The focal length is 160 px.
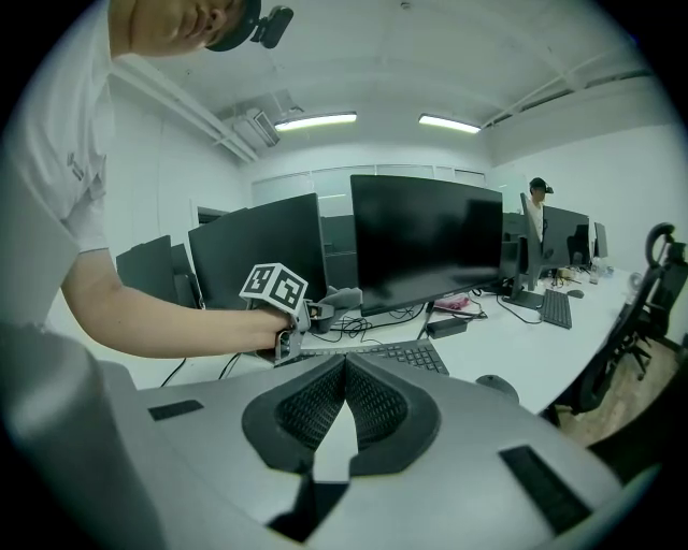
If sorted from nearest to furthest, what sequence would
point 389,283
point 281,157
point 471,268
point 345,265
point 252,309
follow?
1. point 252,309
2. point 389,283
3. point 471,268
4. point 345,265
5. point 281,157

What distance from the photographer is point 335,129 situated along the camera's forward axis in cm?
246.5

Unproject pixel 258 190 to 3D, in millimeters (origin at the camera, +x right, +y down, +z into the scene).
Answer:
(-1655, -1596, 2698)

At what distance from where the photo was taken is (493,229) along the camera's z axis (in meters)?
0.489

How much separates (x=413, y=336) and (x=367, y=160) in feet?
10.338

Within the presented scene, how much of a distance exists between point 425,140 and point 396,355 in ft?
12.656

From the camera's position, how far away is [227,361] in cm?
40.5

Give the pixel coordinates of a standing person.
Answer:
[535,207]

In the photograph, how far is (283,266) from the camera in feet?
0.845

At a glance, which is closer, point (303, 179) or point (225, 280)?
point (225, 280)

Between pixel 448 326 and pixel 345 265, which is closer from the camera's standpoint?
pixel 448 326

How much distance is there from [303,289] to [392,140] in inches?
140.07

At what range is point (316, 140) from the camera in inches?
98.93

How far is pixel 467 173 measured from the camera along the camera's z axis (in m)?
2.669

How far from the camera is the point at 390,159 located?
2624mm

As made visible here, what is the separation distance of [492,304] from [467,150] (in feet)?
12.968

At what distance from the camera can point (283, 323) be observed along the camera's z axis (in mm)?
261

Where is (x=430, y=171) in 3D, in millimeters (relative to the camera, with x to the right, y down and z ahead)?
(1671, -2022, 2676)
